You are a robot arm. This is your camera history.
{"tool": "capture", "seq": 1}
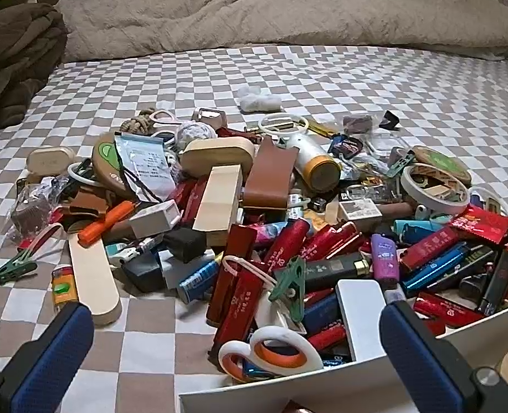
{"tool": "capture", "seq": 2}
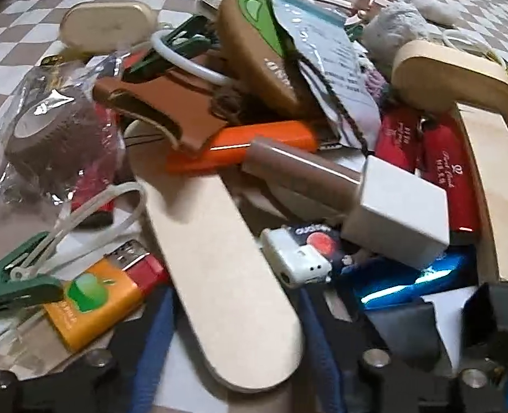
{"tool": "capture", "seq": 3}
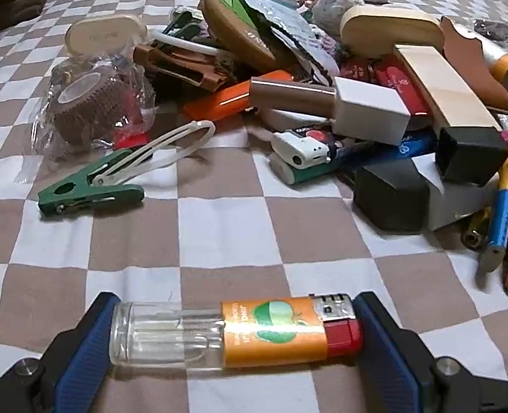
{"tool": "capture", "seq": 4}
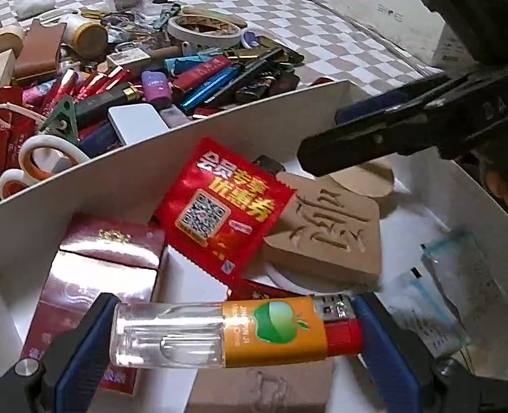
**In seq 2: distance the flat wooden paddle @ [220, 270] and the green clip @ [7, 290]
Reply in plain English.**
They're about 7.9 cm apart.

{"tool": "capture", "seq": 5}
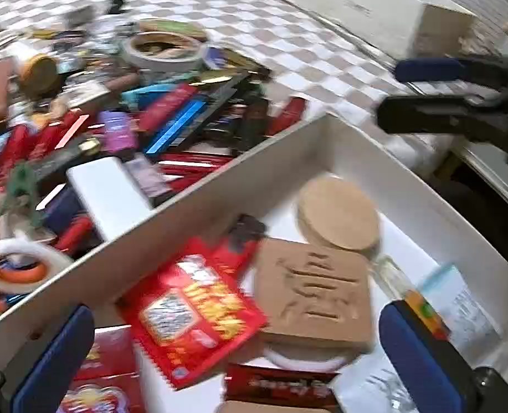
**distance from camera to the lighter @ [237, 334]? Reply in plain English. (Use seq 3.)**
Somewhere near 10.0 cm.

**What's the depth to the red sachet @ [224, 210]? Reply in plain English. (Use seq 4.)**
18.8 cm from the camera.

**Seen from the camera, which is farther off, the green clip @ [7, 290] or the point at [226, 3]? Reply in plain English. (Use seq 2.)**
Farther: the point at [226, 3]

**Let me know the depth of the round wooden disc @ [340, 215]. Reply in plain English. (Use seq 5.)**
24.8 cm from the camera.

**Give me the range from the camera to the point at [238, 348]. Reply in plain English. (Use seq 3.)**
Approximately 9.8 cm.

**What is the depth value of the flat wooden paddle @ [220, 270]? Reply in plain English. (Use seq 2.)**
Its depth is about 11.6 cm.

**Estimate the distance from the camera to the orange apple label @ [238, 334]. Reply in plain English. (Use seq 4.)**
That's 9.9 cm.

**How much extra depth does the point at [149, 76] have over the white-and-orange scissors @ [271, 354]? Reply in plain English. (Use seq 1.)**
Around 60.2 cm deeper.

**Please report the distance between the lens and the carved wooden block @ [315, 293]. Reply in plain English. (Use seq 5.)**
The depth is 19.7 cm.

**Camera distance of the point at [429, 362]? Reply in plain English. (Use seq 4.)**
Close to 7.3 cm.

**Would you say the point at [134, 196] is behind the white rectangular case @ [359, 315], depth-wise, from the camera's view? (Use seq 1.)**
yes

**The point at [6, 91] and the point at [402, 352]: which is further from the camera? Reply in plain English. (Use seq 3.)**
Probably the point at [6, 91].

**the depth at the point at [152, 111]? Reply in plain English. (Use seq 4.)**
26.4 cm from the camera.

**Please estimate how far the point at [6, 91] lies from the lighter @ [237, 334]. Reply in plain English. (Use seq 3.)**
Roughly 27.4 cm.

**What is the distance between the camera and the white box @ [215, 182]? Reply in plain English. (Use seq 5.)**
20.2 cm, roughly.

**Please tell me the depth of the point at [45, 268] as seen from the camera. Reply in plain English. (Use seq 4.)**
About 16.5 cm.

